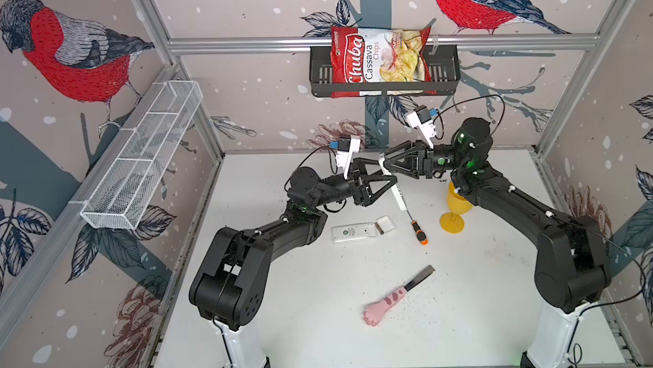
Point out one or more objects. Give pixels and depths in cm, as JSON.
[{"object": "red cassava chips bag", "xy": [365, 62], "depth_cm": 88.8}]
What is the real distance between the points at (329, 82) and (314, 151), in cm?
36.5
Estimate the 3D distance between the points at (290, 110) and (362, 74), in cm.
36.5
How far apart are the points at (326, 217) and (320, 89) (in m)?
0.38
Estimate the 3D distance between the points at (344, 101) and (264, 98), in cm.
26.5
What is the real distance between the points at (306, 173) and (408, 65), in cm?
42.0
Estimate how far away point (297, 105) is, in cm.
113.1
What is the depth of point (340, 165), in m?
0.74
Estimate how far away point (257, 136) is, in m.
1.24
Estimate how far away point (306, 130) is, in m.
1.22
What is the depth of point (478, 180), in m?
0.69
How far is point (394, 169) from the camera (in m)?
0.72
